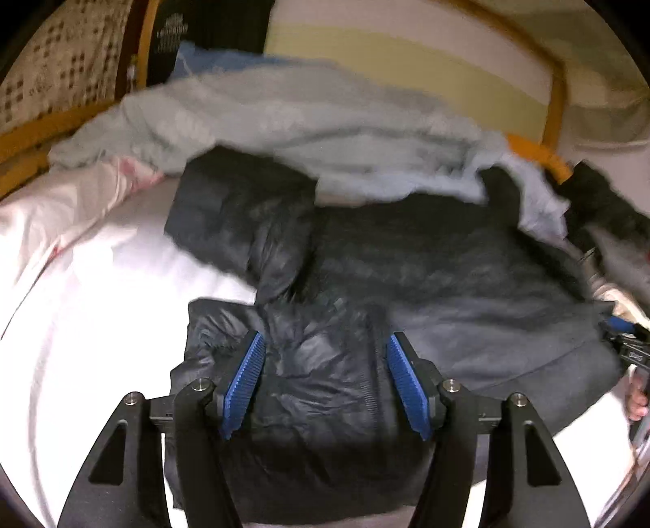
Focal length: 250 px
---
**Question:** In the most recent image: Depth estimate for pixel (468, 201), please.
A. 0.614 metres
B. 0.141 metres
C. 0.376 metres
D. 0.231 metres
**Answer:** C.

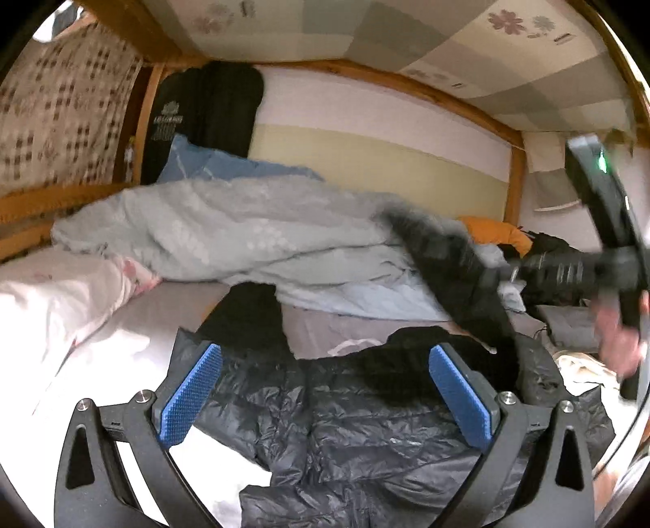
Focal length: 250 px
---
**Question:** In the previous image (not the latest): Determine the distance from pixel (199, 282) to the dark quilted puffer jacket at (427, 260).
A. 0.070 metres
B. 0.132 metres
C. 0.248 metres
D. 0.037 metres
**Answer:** C.

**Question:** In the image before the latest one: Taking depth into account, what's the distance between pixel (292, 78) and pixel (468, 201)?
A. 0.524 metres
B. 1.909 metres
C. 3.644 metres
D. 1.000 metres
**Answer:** A.

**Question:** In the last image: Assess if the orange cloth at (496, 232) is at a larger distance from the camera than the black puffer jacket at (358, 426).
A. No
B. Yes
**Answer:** B.

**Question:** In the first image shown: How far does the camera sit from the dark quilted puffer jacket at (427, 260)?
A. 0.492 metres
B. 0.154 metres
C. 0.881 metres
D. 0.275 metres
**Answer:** D.

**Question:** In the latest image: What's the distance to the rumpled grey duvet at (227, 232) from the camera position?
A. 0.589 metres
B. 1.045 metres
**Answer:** A.

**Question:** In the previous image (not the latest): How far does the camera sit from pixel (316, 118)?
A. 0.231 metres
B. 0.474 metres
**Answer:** B.

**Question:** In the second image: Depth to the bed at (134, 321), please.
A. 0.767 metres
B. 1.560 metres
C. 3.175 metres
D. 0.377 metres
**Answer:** D.

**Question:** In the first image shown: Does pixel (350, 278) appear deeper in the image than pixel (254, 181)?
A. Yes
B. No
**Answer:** B.

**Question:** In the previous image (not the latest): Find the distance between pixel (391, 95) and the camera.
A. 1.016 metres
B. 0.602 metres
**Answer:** B.

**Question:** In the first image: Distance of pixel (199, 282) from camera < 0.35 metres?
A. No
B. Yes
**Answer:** B.

